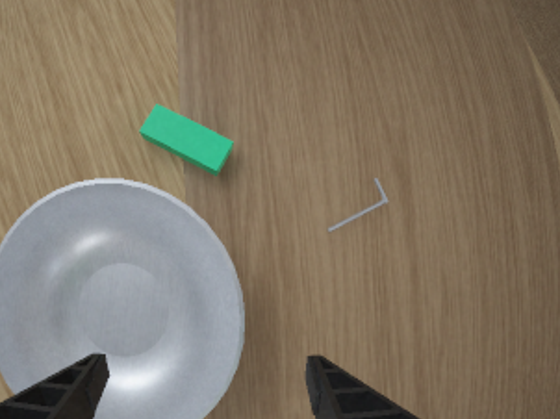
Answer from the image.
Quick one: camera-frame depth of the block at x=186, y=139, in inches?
10 in

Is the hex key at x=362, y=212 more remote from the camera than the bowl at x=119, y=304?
yes

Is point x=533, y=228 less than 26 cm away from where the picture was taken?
no

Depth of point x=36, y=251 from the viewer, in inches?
9 in

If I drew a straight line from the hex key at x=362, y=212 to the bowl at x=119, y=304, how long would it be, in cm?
20 cm

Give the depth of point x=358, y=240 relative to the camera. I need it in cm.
29 cm

